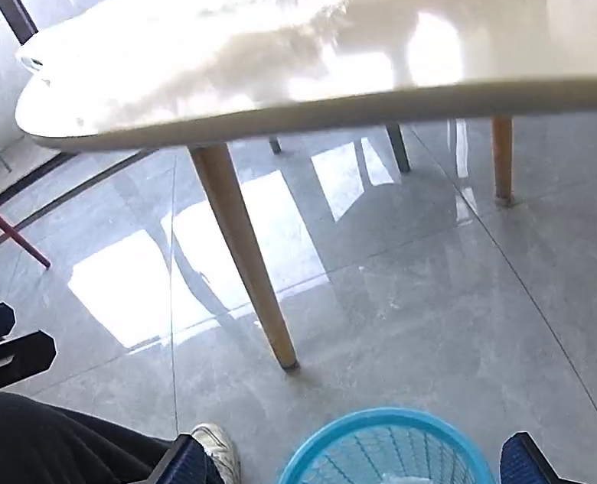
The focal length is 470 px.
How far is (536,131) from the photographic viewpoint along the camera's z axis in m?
1.23

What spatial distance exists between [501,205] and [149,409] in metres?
0.97

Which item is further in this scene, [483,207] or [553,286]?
[483,207]

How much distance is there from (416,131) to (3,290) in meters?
1.69

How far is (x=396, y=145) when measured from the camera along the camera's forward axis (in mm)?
1277

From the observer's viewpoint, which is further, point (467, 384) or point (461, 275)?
point (461, 275)

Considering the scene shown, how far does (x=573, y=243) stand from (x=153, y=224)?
4.053 feet

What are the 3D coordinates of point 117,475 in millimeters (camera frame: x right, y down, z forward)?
(-212, 251, 456)

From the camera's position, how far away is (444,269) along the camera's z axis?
39.60 inches

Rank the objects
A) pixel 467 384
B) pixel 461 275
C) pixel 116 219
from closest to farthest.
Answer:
1. pixel 467 384
2. pixel 461 275
3. pixel 116 219

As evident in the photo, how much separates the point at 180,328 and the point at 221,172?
61.8 centimetres

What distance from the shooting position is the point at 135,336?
1.19 metres

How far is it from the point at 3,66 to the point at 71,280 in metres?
2.16

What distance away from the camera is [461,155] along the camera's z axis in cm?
126.1

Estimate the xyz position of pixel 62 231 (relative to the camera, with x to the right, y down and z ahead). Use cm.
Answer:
(-97.2, -7.7, 177.5)

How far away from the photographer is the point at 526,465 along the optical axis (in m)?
0.09

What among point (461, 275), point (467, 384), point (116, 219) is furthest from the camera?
point (116, 219)

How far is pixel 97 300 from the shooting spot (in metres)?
1.36

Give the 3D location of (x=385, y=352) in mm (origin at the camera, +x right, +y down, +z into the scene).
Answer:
(172, 220, 911)

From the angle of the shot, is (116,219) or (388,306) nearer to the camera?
(388,306)

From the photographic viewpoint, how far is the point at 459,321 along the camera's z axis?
90.4 cm

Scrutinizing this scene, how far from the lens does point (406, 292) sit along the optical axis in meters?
1.00

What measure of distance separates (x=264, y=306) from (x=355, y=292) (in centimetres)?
30.5
